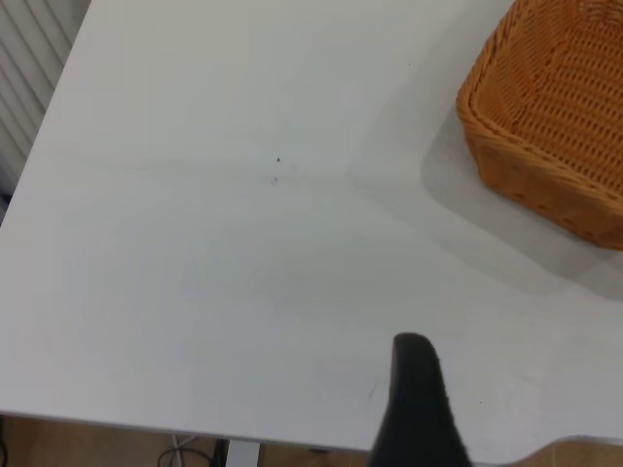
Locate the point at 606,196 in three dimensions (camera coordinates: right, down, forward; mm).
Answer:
(175, -27, 366)

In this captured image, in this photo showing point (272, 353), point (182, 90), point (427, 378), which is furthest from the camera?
point (182, 90)

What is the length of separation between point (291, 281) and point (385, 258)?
0.229 feet

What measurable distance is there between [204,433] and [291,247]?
0.453 ft

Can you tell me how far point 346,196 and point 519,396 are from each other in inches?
7.25

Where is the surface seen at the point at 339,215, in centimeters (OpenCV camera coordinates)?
(1.5, -1.8, 44.2)

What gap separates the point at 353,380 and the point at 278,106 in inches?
9.42

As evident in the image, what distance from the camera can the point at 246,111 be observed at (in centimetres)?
49.1

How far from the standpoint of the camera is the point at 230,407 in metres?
0.365

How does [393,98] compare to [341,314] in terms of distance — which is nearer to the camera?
[341,314]

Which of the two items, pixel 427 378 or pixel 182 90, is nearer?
pixel 427 378

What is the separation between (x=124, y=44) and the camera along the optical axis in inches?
20.67

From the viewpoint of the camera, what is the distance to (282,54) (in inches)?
20.72

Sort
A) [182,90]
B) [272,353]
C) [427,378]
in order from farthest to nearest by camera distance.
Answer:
1. [182,90]
2. [272,353]
3. [427,378]

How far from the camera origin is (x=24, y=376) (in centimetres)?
37.0

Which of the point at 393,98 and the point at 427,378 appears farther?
the point at 393,98

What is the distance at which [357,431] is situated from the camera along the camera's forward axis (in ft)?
1.180

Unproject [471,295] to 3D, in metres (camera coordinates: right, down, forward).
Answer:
(0.105, 0.038, 0.411)

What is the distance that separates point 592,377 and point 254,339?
21.7 centimetres

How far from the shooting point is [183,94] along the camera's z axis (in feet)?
1.632

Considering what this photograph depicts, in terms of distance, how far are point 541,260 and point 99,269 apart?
0.309 m

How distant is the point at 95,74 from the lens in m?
0.505

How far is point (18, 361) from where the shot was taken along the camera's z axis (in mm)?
375
